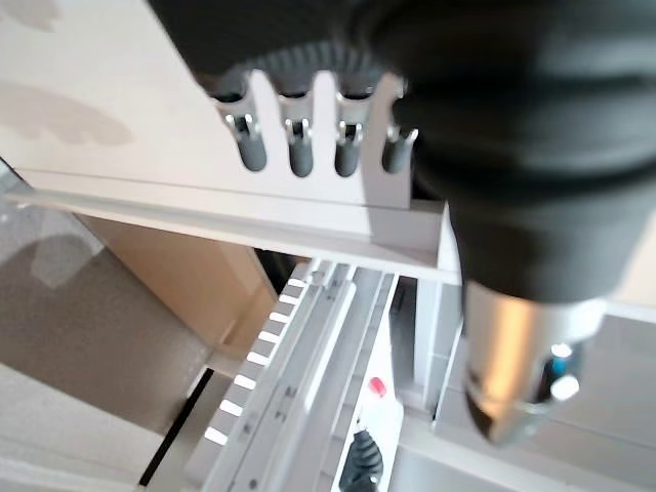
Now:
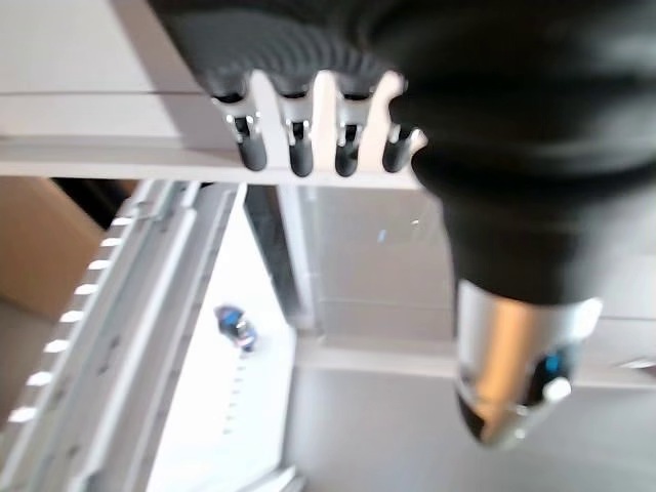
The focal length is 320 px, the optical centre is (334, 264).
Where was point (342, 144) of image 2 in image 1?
on the gripper
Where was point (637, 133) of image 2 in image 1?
on the gripper
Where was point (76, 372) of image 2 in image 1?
[259, 411]
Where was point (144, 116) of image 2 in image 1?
[343, 216]
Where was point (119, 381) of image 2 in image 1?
[293, 430]
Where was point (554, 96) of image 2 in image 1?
on the gripper
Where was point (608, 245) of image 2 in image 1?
on the gripper
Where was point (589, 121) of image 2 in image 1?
on the gripper
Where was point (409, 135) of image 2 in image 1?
on the gripper
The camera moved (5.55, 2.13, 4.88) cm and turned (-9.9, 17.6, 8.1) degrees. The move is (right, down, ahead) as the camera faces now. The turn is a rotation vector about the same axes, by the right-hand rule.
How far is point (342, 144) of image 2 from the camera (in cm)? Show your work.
Same point in image 1: it moves with the camera, so can't triangulate
Depth by eye ≈ 17.2 cm
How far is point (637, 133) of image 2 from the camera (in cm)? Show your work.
Same point in image 1: it moves with the camera, so can't triangulate
Depth by eye ≈ 4.7 cm
